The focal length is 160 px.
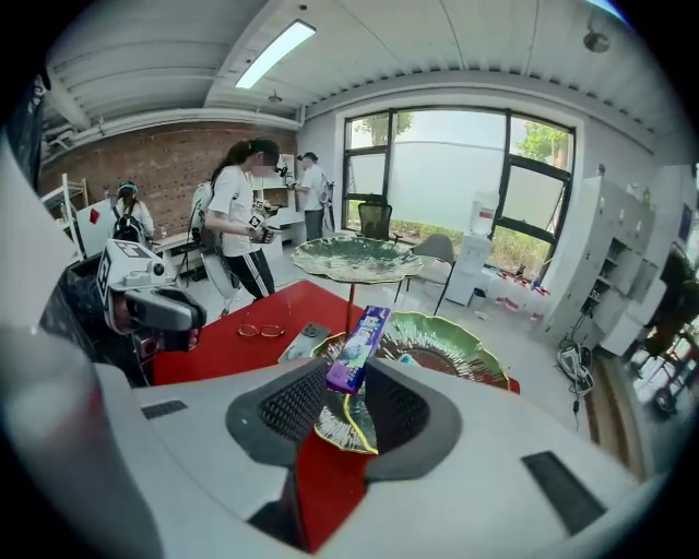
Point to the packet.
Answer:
[357, 347]

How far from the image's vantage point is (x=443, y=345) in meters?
0.20

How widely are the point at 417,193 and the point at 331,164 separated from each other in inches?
66.31

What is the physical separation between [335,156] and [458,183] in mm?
2156

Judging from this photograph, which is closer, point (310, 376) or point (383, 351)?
point (310, 376)

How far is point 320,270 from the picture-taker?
17.9 cm

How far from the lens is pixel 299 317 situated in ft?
1.62

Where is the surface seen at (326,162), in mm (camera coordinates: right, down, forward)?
(-431, -2230, 2804)

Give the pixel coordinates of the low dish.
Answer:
(347, 427)

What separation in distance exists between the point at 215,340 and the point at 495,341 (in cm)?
216.7

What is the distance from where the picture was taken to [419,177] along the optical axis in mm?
2228

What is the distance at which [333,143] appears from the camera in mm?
2543

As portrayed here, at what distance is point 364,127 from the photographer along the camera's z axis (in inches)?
94.27

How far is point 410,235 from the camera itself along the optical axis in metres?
2.72

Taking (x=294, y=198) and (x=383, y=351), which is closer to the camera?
(x=383, y=351)

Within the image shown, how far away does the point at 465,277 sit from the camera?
1.72m

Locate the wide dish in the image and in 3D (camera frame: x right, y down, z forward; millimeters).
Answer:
(450,343), at (144, 93, 202)

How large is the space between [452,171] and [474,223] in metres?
1.01

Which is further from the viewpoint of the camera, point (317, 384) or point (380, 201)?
point (380, 201)

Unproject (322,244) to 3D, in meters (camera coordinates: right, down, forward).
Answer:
(-0.039, -0.051, 0.249)
